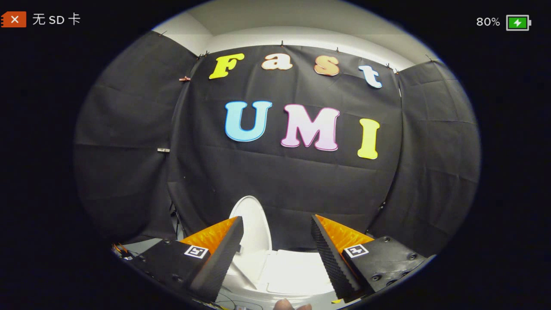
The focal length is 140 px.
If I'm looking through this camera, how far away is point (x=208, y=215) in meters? 1.013 m
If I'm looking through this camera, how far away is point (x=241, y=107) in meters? 0.897 m
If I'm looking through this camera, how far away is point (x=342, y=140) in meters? 0.848 m
